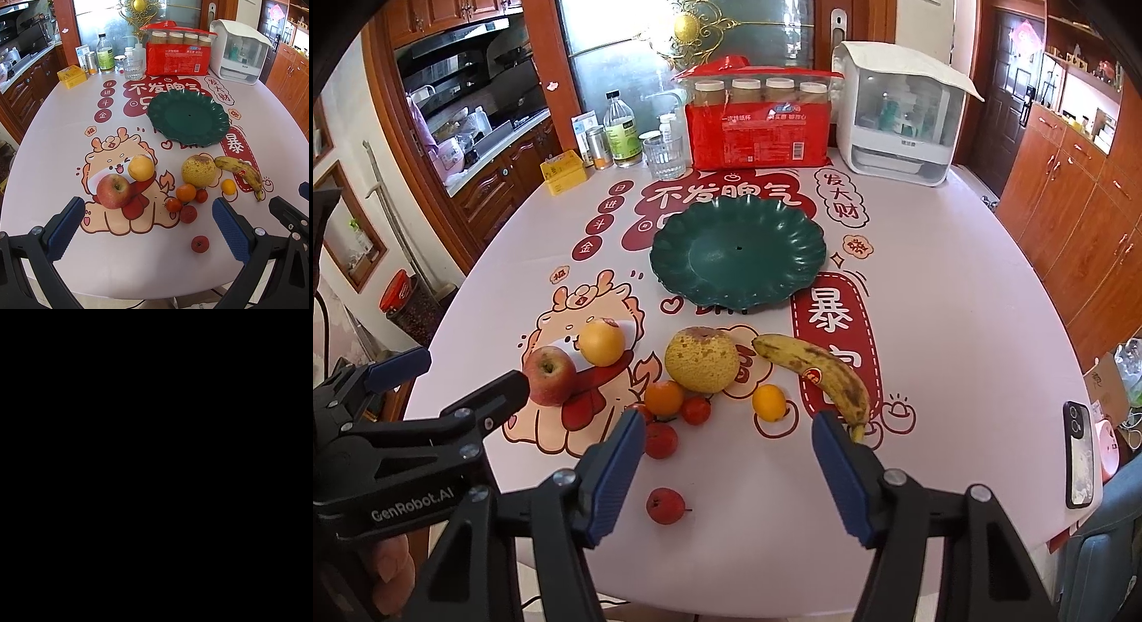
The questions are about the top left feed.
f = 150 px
In camera coordinates, the banana at pixel (241, 172) has a depth of 12 in.
The dark green scalloped plate at pixel (188, 116) and the white appliance at pixel (239, 52) are 18 in apart.
Checking the white appliance at pixel (239, 52) against the red apple at pixel (113, 191), the one with less depth is the red apple.
